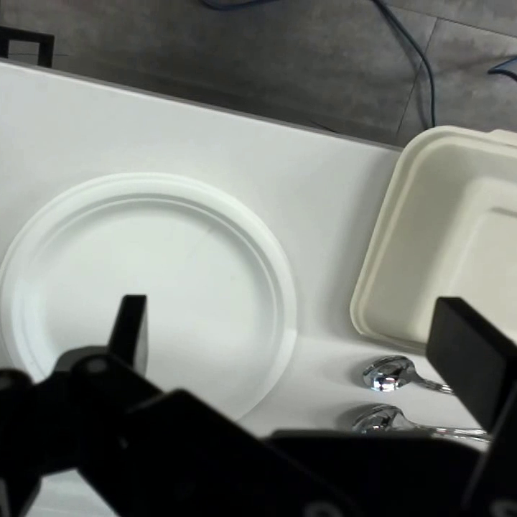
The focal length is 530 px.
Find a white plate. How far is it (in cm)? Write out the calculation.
Position in the image: (141, 234)
Endpoints: (5, 257), (296, 314)
Span in pixels = sqrt((296 - 5)^2 + (314 - 257)^2) = 297 px
True span ≈ 21.8 cm
Distance from the camera = focal length * true span / span in pixels = 530 * 21.8 / 297 = 38.9 cm
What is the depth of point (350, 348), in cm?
41.9
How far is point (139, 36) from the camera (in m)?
1.05
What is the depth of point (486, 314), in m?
0.34
